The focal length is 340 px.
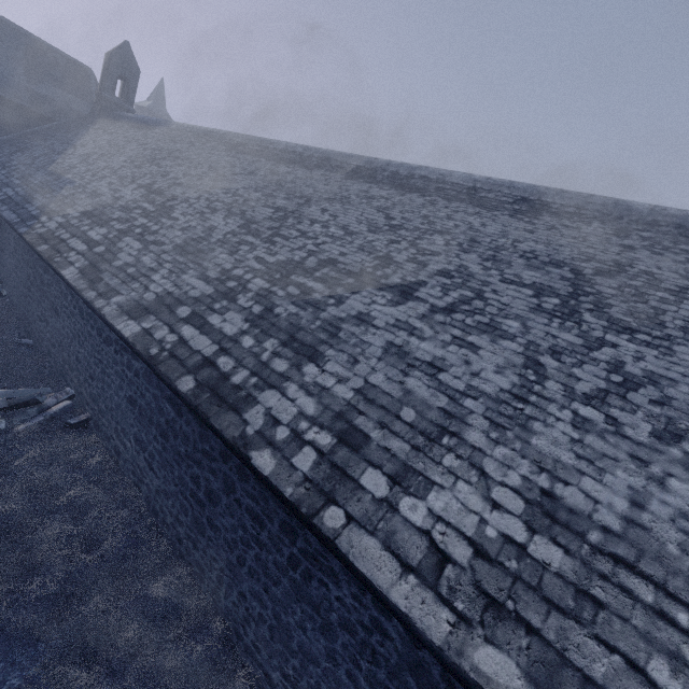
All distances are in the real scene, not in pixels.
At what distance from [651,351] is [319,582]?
5419mm

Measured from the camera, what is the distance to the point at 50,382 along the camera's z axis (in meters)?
8.37

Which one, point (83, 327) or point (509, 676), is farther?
point (83, 327)

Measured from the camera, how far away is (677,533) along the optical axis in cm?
338

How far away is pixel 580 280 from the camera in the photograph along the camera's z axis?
615 cm

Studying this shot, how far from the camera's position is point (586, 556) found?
3350mm

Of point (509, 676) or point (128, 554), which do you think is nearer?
point (509, 676)

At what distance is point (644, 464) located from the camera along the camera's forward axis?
3838mm

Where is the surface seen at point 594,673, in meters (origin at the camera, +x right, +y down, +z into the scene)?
(2.05, 2.69, 2.82)

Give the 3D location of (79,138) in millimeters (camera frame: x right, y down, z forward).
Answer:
(-14022, -10893, 18203)

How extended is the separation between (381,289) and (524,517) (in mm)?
4314

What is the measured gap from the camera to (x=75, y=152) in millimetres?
16328

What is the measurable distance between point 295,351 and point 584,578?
14.6 feet

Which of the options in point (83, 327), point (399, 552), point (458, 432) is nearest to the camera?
point (399, 552)

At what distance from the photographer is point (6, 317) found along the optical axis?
10453mm

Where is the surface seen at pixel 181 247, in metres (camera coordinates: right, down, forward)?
(-4.18, -2.49, 8.82)

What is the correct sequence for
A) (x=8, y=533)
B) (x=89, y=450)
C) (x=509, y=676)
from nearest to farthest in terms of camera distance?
(x=509, y=676)
(x=8, y=533)
(x=89, y=450)

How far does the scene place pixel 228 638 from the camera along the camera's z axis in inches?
193

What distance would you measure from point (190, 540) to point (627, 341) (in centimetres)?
733

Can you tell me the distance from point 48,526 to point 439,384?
250 inches

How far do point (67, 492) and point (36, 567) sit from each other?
1.48 meters

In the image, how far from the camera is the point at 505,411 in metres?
4.48

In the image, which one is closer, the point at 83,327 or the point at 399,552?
the point at 399,552
